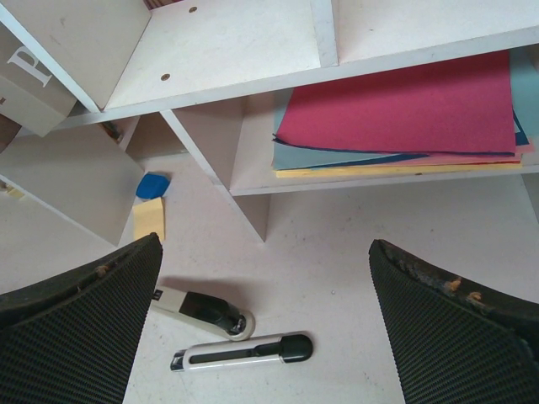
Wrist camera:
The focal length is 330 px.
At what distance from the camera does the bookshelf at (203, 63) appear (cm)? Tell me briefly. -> Its depth is about 25.4 cm.
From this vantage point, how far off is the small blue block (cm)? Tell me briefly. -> Looks like 54.2 cm.
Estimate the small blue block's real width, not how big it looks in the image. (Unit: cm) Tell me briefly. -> I'd say 4.5 cm.
